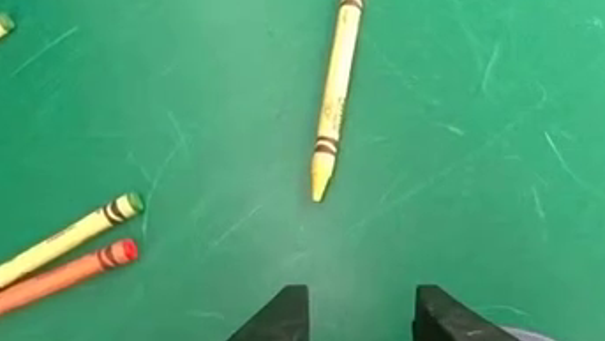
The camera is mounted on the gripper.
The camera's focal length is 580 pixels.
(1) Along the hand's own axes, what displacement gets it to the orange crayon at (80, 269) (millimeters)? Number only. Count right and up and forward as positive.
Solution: -104, -42, 110
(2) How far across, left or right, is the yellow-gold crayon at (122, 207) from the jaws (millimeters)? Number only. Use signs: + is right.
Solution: -88
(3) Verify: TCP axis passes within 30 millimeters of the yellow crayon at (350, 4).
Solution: no
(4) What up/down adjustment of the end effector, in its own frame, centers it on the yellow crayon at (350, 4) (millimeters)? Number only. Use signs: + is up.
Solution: 56
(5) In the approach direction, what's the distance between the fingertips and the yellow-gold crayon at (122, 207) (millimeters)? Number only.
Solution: 120
